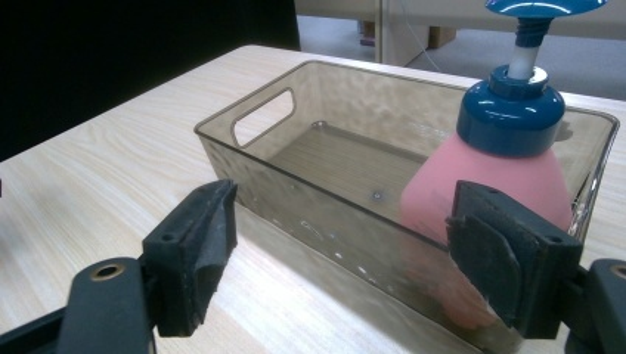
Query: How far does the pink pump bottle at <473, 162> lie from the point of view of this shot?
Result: 13.8 centimetres
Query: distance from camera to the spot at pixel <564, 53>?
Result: 185.2 centimetres
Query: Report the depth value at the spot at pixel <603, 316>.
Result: 5.4 centimetres
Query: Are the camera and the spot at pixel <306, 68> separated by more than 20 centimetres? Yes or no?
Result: yes
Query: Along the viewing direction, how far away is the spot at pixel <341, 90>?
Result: 33.9 centimetres
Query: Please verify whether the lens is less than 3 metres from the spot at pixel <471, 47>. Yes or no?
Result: yes
